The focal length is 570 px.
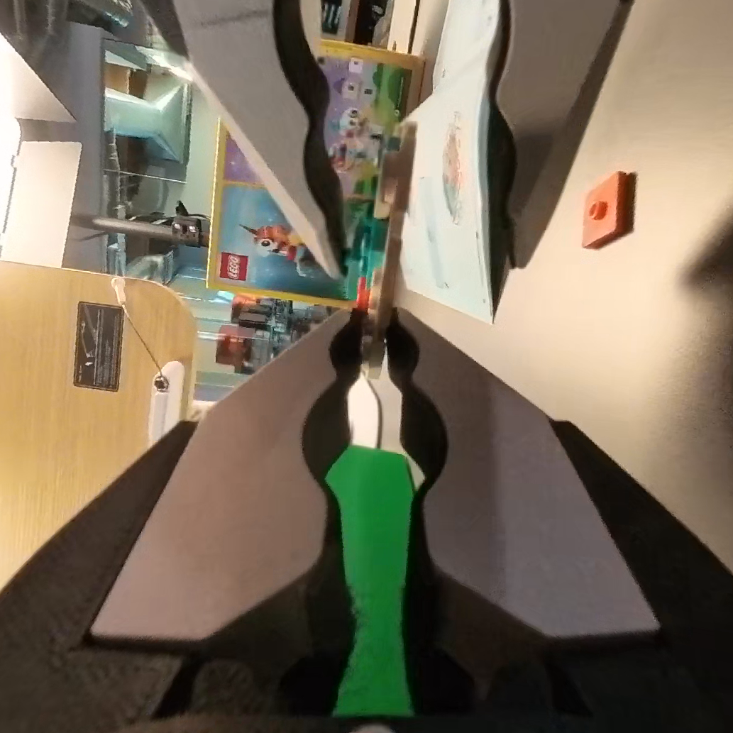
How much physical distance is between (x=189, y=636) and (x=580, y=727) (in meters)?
0.041

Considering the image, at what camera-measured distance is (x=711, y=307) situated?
0.372 ft

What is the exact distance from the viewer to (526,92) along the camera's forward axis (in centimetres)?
10.8

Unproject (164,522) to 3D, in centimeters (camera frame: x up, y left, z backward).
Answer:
(-2.1, 2.7, -7.8)

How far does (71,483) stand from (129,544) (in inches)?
18.40

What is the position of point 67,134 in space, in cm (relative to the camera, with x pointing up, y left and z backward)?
(29.1, 37.4, -73.0)

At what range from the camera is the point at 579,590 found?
68 millimetres

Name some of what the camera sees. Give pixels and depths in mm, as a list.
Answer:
- lego box (266, 236): 444 mm
- loose orange single-stud plate (607, 210): 151 mm

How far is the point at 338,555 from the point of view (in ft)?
0.247

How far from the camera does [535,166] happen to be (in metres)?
0.118

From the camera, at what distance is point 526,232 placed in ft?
0.441

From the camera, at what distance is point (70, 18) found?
460.3 centimetres

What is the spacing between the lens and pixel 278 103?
0.378 feet
